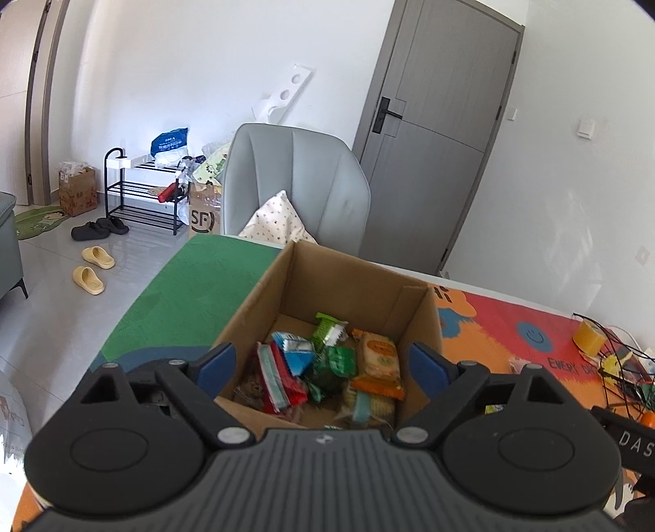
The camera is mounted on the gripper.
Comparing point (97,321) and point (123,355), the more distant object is point (97,321).
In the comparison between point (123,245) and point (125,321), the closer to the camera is point (125,321).
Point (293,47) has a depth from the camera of 140 cm.
